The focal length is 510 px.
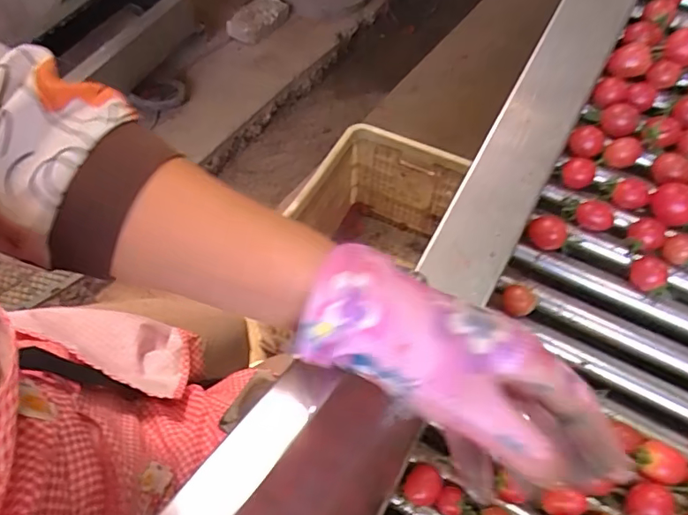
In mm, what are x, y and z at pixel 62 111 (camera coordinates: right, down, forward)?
(-145, -75, 258)

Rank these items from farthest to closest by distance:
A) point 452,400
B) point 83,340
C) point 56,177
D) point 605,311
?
point 83,340
point 605,311
point 56,177
point 452,400

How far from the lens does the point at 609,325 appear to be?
405 millimetres

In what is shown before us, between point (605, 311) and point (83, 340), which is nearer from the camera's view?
point (605, 311)

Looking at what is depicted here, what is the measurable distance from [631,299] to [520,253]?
0.294ft

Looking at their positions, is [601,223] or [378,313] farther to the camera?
[601,223]

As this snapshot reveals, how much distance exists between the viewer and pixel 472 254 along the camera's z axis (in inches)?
16.09

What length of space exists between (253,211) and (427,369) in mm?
117

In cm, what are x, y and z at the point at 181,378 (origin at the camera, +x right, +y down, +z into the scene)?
(-17.3, 12.9, 53.5)

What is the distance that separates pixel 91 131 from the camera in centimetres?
25.3

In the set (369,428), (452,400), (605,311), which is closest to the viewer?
(452,400)

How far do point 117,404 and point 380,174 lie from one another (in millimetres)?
887

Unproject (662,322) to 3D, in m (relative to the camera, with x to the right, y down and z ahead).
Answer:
(0.246, 0.050, 0.401)

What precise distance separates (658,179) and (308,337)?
0.353m

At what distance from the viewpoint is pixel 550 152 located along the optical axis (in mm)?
420

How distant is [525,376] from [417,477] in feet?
0.567

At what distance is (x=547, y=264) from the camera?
0.428 m

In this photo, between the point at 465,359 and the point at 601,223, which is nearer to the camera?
the point at 465,359

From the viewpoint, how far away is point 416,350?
218 millimetres

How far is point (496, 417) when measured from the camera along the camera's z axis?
21.7 centimetres

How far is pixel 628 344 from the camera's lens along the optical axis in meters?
0.399

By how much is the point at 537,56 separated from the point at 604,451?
1.055 feet

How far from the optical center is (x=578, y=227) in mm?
422
